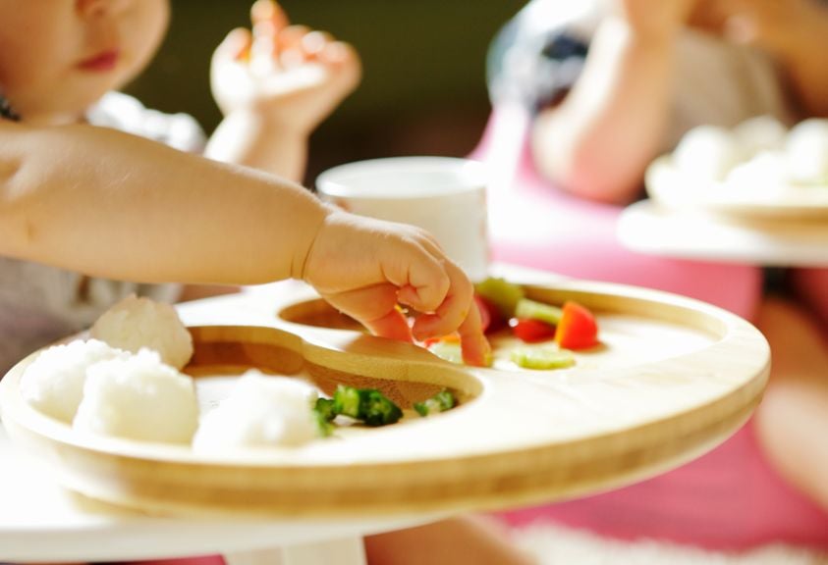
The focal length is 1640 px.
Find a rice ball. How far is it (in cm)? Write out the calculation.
Pixel: (260, 415)
Edges: (196, 432), (317, 397)
Apparent span = sqrt((317 - 196)**2 + (432 - 397)**2) = 126 px
Physical span ~ 3.9 cm
Depth = focal length * physical span / apparent span = 1640 * 3.9 / 126 = 50.8 cm
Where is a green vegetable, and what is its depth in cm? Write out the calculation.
Pixel: (365, 405)
Edges: (334, 396), (402, 416)
Apparent span = sqrt((402 - 334)**2 + (416 - 396)**2) = 71 px
Physical span ~ 2.4 cm
Depth = focal length * physical span / apparent span = 1640 * 2.4 / 71 = 55.4 cm
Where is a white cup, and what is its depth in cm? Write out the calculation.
Pixel: (420, 200)
Edges: (330, 169), (485, 224)
Apparent span = sqrt((485 - 330)**2 + (224 - 169)**2) = 164 px
Physical span ~ 7.8 cm
Depth = focal length * physical span / apparent span = 1640 * 7.8 / 164 = 78.0 cm
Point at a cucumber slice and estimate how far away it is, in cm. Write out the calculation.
Pixel: (542, 358)
Edges: (511, 356), (574, 359)
Apparent span = sqrt((574 - 511)**2 + (359 - 356)**2) = 63 px
Physical span ~ 2.5 cm
Depth = focal length * physical span / apparent span = 1640 * 2.5 / 63 = 65.1 cm
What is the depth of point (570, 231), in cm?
102.6
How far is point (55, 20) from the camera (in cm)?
68.7
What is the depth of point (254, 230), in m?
0.58
